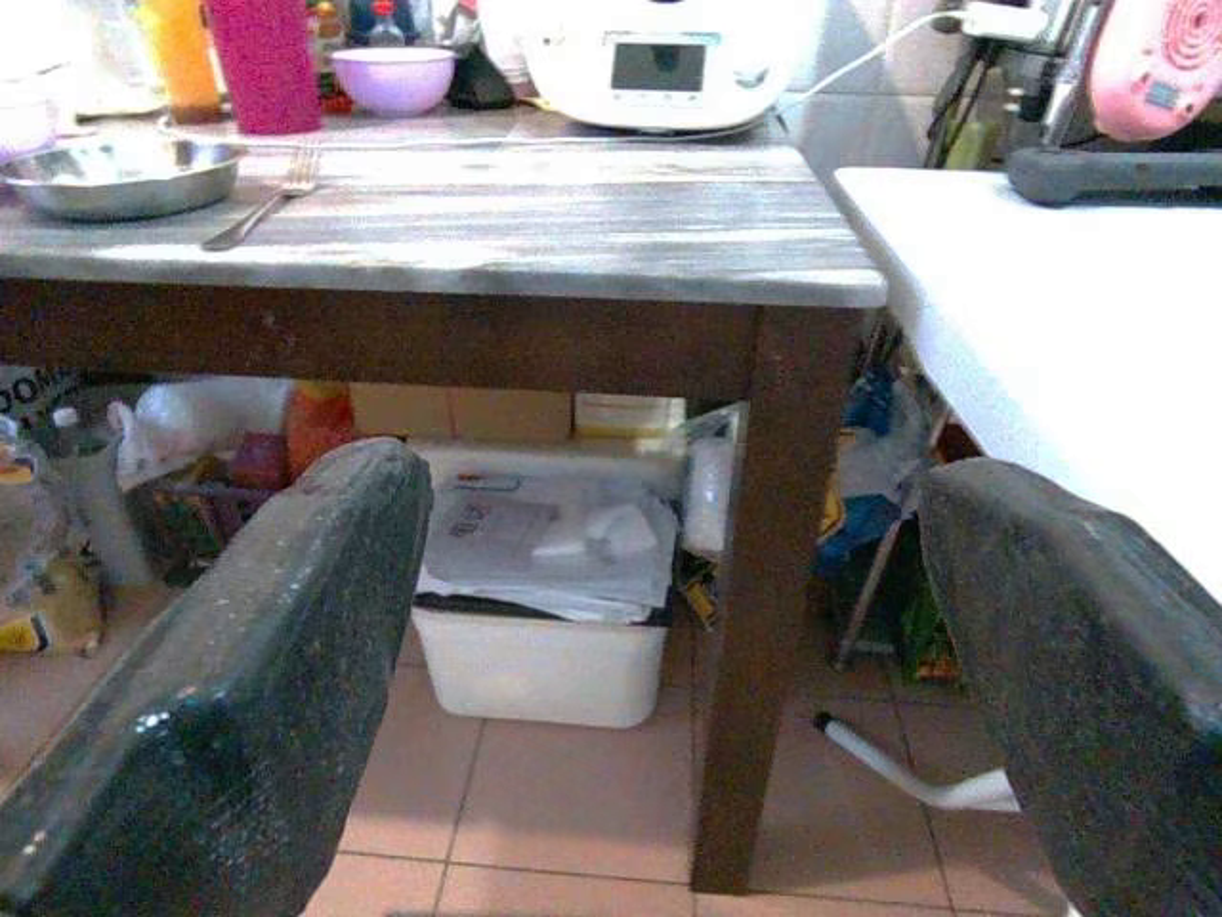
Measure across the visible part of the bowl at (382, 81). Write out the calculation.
Real size ≈ 12.1 cm
Edges: (338, 81), (449, 81)
Apparent size = 449 - 338 = 111 px
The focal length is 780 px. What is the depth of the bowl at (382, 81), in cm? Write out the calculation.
Distance from the camera = focal length * real size / apparent size = 780 * 12.1 / 111 = 85.0 cm
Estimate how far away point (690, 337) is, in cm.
48.1
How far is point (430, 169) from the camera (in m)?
0.656
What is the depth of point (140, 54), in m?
1.003
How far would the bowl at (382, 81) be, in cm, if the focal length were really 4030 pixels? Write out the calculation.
Distance from the camera = focal length * real size / apparent size = 4030 * 12.1 / 111 = 439.3 cm
